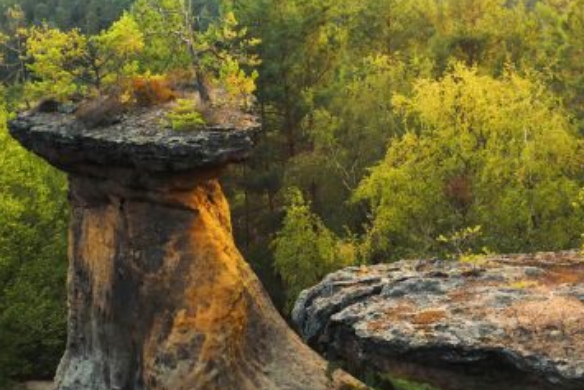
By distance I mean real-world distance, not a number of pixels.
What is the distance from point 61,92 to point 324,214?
1179 centimetres

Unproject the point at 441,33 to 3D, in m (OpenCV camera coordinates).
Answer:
(6.56, -7.05, 37.87)

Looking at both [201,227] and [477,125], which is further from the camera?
[477,125]

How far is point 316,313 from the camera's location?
1359cm

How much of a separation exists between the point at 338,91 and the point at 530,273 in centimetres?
2122

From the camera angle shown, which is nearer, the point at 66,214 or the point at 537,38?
the point at 66,214

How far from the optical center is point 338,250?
28487 mm

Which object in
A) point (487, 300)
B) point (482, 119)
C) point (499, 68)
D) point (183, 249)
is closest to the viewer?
point (487, 300)

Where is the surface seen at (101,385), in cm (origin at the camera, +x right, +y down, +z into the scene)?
(-513, 514, 2352)

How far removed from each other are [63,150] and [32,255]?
6587 mm

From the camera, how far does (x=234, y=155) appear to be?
21168 millimetres

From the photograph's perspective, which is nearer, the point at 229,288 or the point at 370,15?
the point at 229,288

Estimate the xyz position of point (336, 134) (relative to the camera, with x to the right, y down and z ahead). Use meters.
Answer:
(1.75, -2.38, 34.02)

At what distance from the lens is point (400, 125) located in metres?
32.9

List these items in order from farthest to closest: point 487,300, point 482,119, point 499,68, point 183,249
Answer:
point 499,68 > point 482,119 > point 183,249 > point 487,300

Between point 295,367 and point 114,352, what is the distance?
4.88 meters

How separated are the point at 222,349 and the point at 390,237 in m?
8.34

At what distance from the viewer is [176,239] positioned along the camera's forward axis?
21926mm

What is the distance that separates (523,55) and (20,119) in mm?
21490

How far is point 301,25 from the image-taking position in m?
34.5

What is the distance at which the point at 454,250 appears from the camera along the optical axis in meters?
25.0

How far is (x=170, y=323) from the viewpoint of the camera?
71.9ft

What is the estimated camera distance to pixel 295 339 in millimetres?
24714
